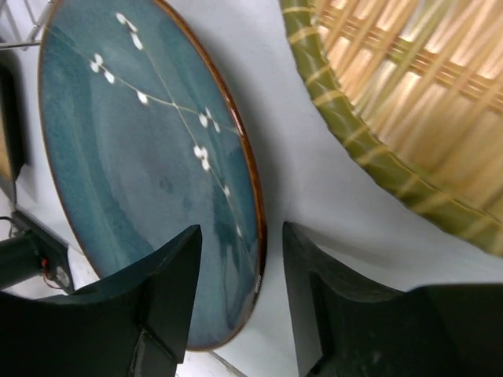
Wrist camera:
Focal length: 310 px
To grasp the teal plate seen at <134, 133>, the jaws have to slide left.
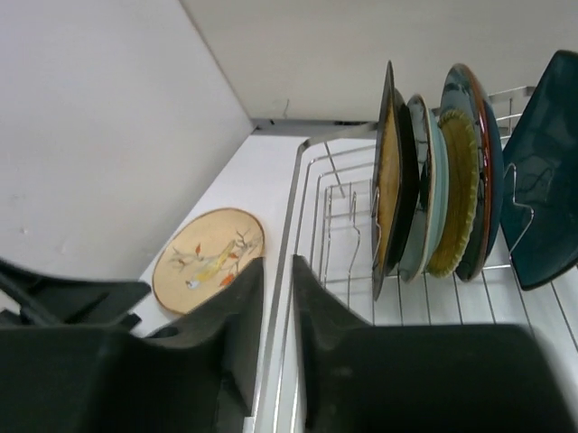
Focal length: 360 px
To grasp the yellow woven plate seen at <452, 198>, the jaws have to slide right.
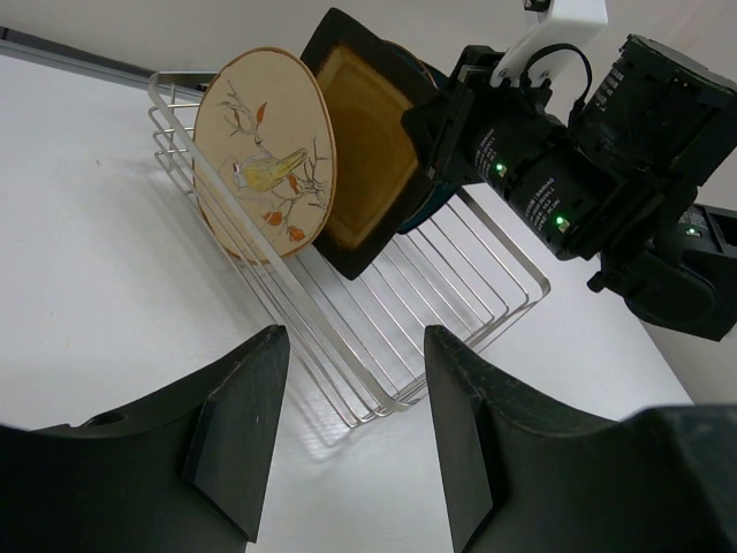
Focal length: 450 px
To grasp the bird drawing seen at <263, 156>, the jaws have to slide left.
